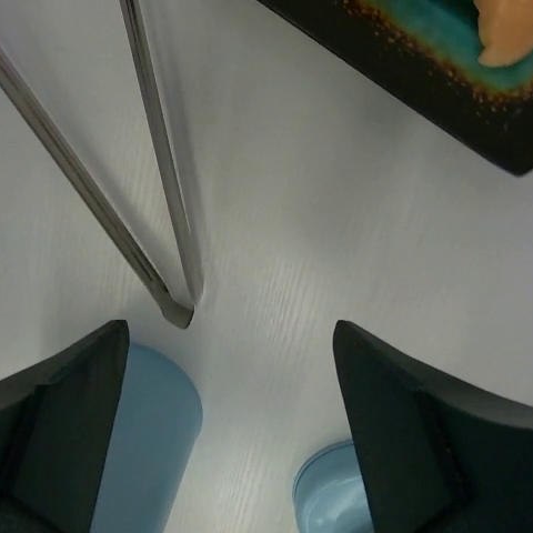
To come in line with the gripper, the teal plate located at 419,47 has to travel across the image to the left.
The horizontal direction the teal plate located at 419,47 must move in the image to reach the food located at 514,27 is right.
